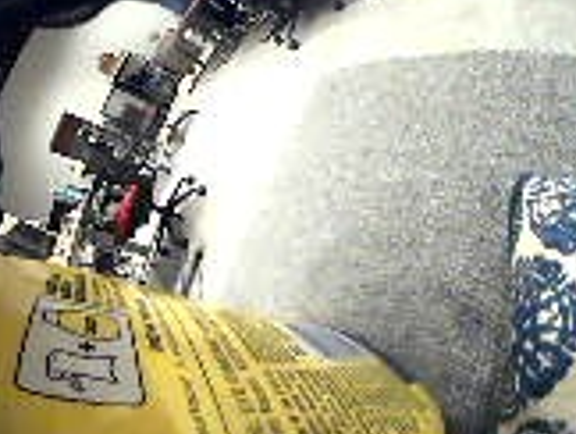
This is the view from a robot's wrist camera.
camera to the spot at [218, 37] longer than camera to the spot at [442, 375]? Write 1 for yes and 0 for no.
1

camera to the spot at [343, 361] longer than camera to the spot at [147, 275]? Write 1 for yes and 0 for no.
0

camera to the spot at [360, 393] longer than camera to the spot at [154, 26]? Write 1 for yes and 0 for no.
0

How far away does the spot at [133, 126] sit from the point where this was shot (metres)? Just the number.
3.98

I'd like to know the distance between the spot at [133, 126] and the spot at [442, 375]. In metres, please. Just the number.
4.95

